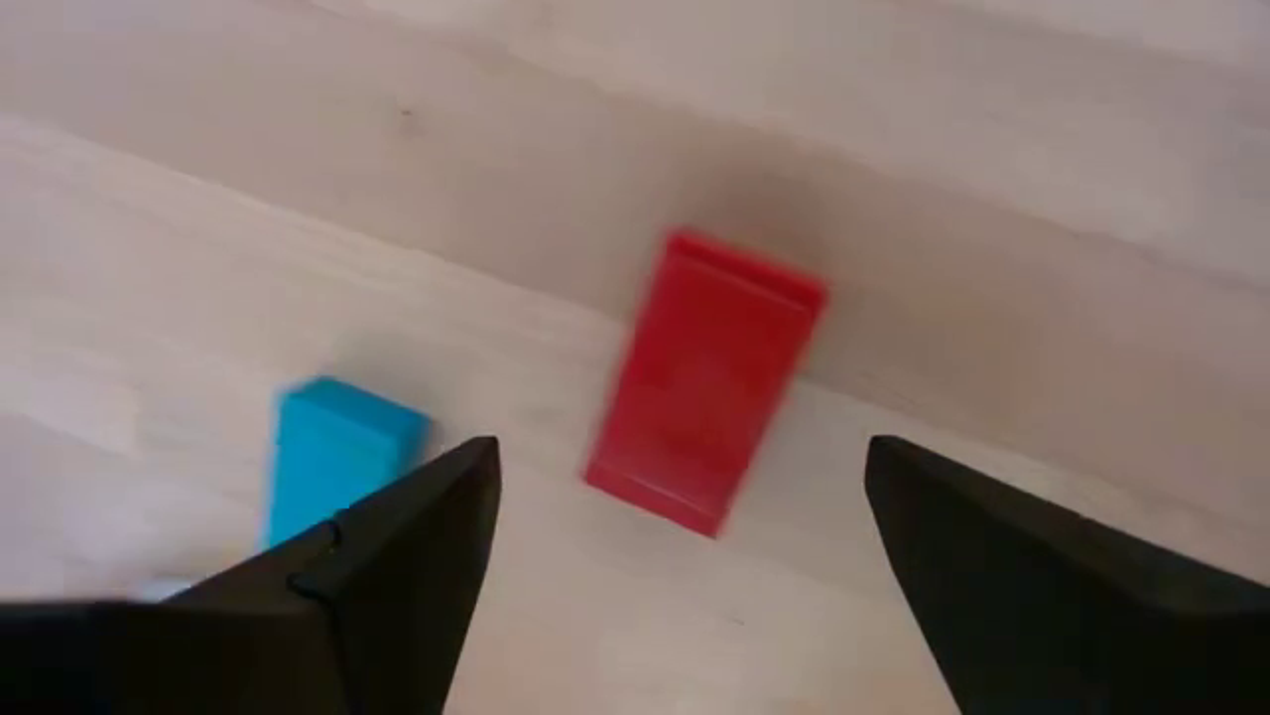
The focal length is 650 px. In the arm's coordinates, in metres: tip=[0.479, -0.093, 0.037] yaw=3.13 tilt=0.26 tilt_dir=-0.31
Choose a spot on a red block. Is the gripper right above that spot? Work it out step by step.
Red block: at (735, 306)
Spot straight below the gripper: (715, 404)
Offset right in the image ≈ 0.003 m
Offset up in the image ≈ 0.021 m
Image right, in the arm's axes = (cos(yaw), sin(yaw)) = (cos(3.13), sin(3.13)) = (-1.000, 0.012)
Image up, in the arm's axes = (-sin(yaw), cos(yaw)) = (-0.012, -1.000)
Move = offset right × image right + offset up × image up = 0.003 × (-1.000, 0.012) + 0.021 × (-0.012, -1.000) = (-0.003, -0.021) m
Goal = tip + move = (0.479, -0.093) + (-0.003, -0.021) = (0.476, -0.114) m
Length of the move = √((-0.003)² + (-0.021)²) = 0.021 m
Lined up (within 0.02 m)? 0.021 ≥ 0.02, so no
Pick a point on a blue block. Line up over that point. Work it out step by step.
Blue block: at (350, 437)
Spot straight below the gripper: (715, 404)
Offset right in the image ≈ -0.089 m
Offset up in the image ≈ -0.016 m
Image right, in the arm's axes = (cos(yaw), sin(yaw)) = (cos(3.13), sin(3.13)) = (-1.000, 0.012)
Image up, in the arm's axes = (-sin(yaw), cos(yaw)) = (-0.012, -1.000)
Move = offset right × image right + offset up × image up = -0.089 × (-1.000, 0.012) + (-0.016) × (-0.012, -1.000) = (0.089, 0.015) m
Goal = tip + move = (0.479, -0.093) + (0.089, 0.015) = (0.568, -0.078) m
Length of the move = √(0.089² + 0.015²) = 0.090 m
Lined up to begin with (within 0.02 m)? 0.090 ≥ 0.02, so no
